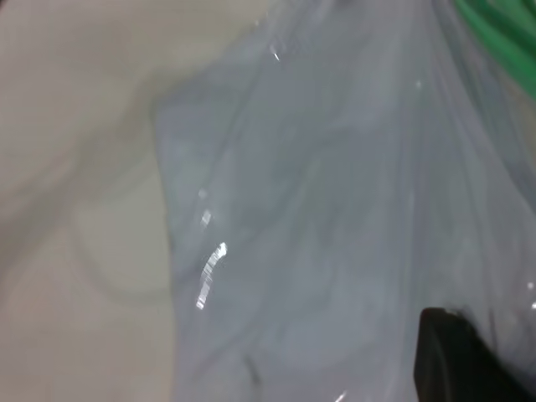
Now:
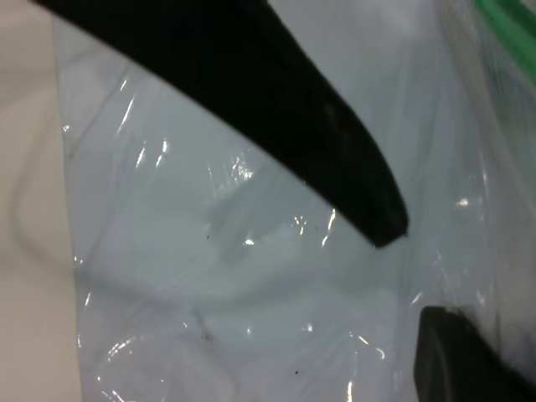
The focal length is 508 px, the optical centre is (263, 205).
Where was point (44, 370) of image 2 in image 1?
out of view
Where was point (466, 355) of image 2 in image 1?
on the gripper
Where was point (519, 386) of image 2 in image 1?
on the gripper
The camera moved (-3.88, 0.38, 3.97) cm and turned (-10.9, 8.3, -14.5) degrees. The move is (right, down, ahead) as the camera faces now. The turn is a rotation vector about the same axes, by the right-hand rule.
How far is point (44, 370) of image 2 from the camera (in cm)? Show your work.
Match in image 1: out of view, so can't triangulate
Depth by eye ≈ 22.5 cm
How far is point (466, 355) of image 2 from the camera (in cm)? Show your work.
Match in image 1: it moves with the camera, so can't triangulate
Depth by eye ≈ 10.2 cm
